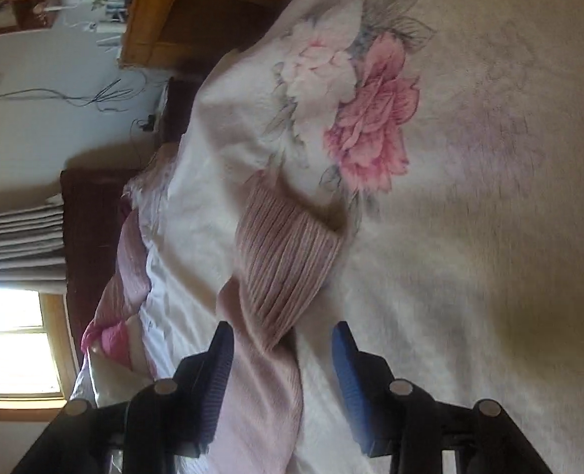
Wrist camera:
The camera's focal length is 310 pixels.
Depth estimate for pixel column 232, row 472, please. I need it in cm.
30.6 cm.

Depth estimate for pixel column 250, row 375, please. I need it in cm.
23.5 cm.

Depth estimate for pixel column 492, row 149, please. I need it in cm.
7.7 cm.

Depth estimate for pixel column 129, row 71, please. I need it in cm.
165.8 cm.

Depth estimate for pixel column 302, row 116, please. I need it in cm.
16.6 cm.

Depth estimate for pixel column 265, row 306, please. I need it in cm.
19.9 cm.

